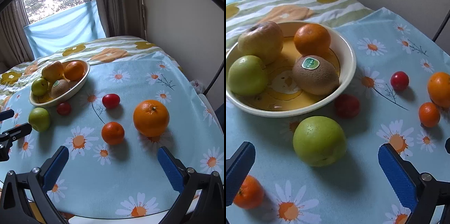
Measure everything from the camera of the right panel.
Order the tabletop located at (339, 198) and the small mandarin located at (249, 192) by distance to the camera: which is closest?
small mandarin
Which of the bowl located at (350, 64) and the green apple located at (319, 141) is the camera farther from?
bowl
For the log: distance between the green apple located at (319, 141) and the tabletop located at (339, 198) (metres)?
0.074
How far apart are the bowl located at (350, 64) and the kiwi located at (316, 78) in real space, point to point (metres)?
0.055
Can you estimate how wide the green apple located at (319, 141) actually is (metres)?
0.050
